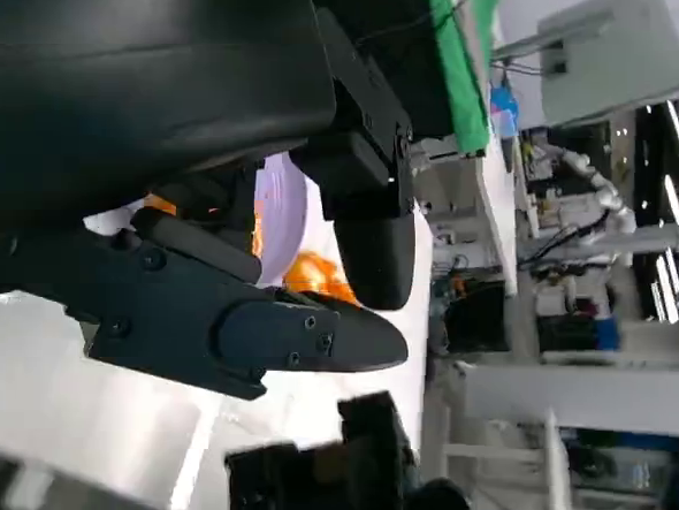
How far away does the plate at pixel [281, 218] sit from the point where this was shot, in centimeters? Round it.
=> 41 cm
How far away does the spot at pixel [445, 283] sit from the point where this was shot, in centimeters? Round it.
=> 282 cm
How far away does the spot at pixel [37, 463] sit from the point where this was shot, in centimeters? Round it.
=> 22 cm
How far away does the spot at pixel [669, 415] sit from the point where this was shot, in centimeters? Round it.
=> 261 cm
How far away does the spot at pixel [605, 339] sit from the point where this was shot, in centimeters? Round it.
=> 469 cm
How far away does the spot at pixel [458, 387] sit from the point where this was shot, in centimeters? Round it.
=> 323 cm
